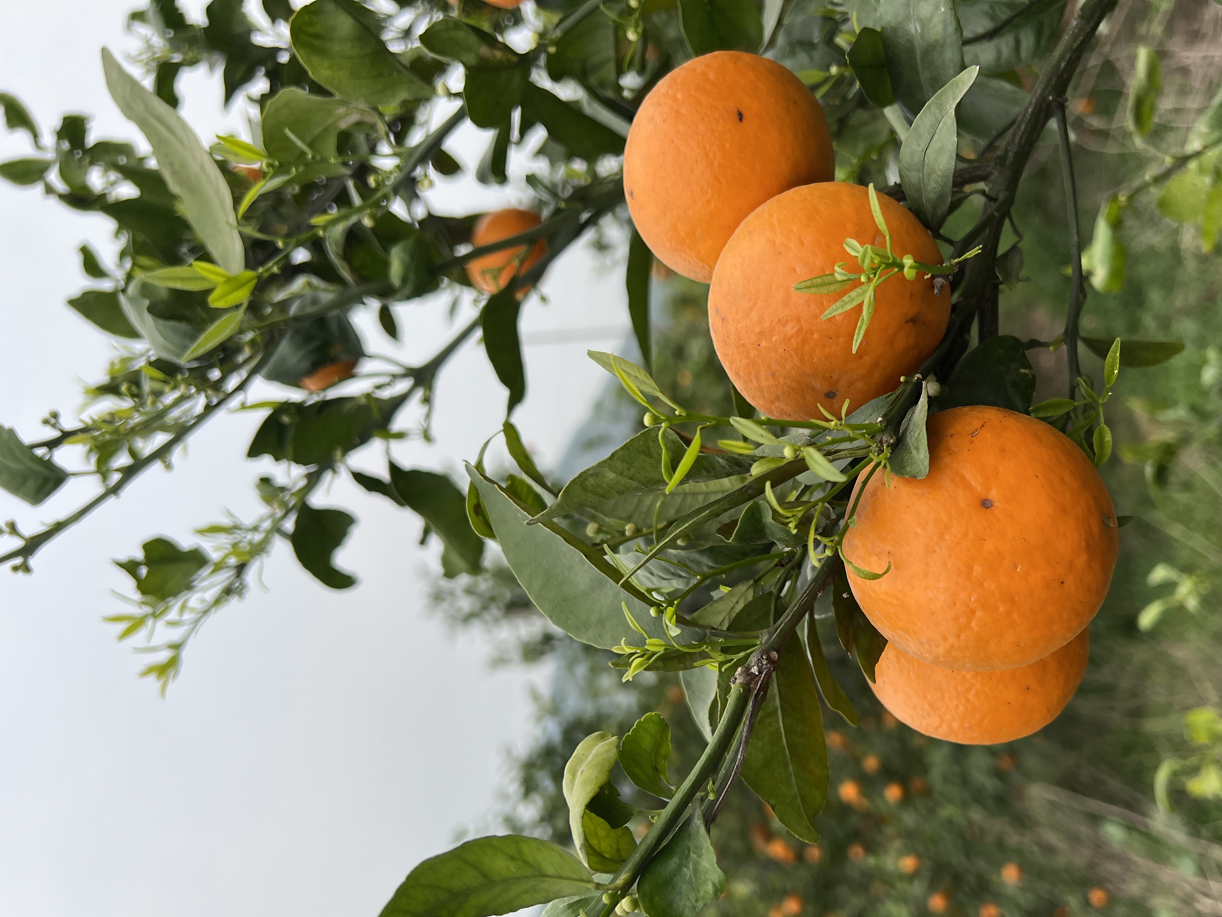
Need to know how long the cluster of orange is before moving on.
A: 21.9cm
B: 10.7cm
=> A: 21.9cm
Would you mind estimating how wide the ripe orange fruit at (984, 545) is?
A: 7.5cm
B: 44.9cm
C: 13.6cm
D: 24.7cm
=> A: 7.5cm
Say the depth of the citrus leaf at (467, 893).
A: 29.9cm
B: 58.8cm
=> A: 29.9cm
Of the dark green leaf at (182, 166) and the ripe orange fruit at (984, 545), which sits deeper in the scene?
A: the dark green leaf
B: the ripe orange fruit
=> A: the dark green leaf
